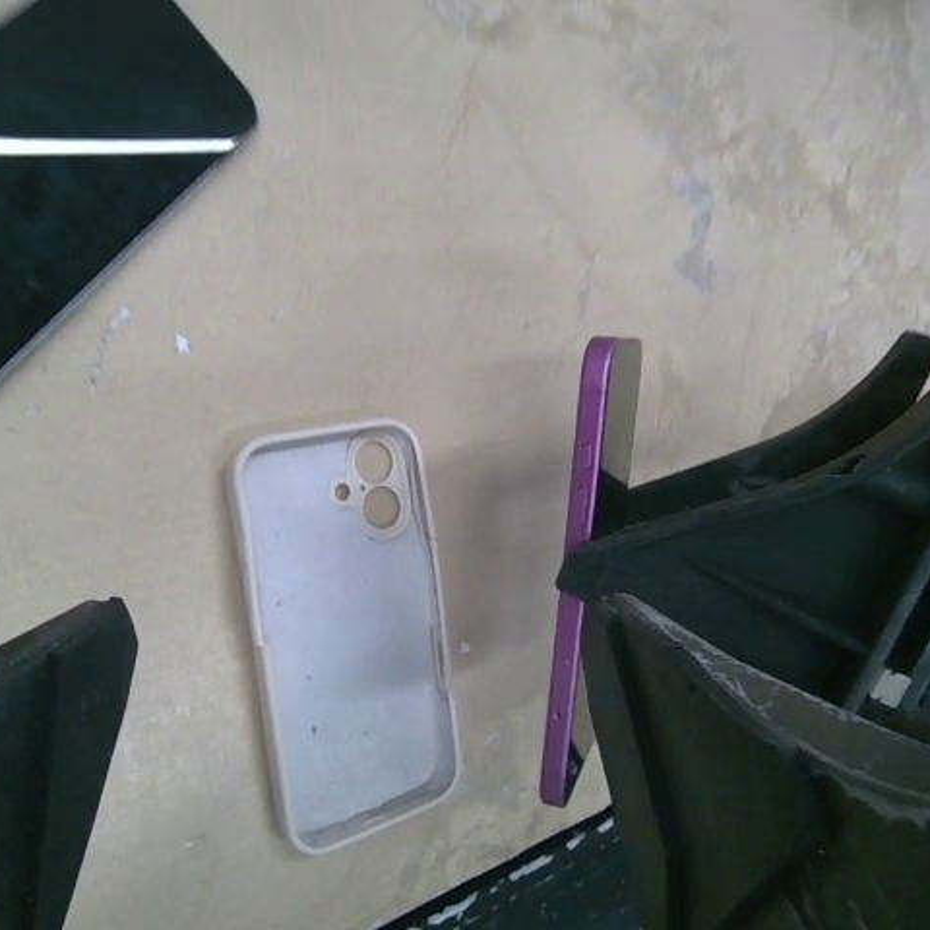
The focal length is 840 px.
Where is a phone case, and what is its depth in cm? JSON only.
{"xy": [347, 640], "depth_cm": 31.3}
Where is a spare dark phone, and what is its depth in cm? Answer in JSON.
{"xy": [8, 183], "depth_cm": 24.3}
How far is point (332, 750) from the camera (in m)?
0.310
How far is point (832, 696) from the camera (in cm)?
20.5
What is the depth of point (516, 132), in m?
0.356
